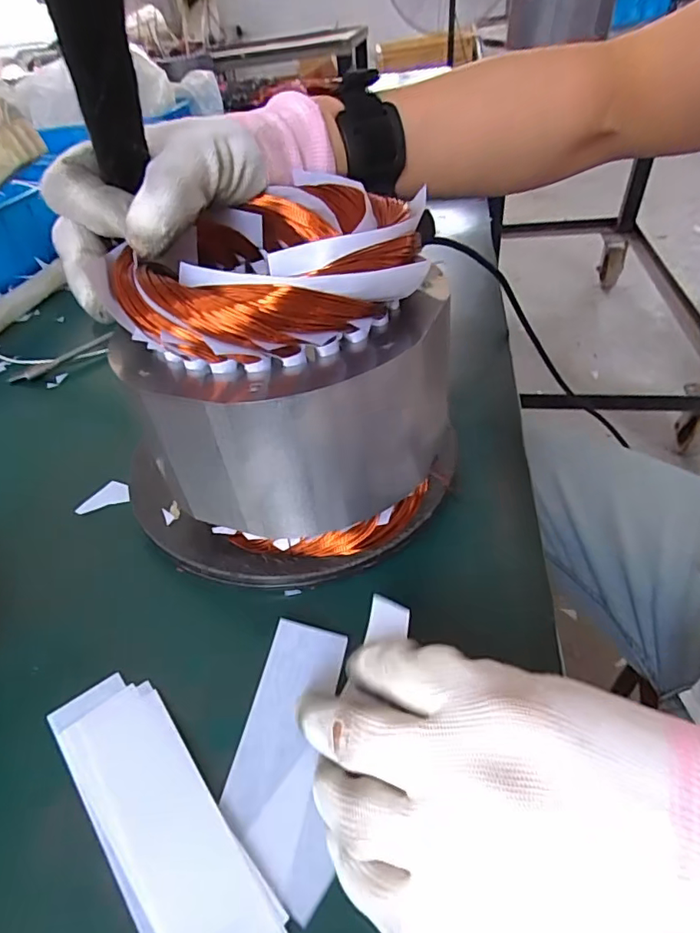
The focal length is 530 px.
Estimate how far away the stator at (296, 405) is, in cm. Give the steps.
Opposite edges: (299, 175), (299, 587)
Actual size ≈ 19.6 cm
Apparent size = 587 − 175 = 412 px
Depth = focal length × actual size / apparent size = 530 × 19.6 / 412 = 25.2 cm
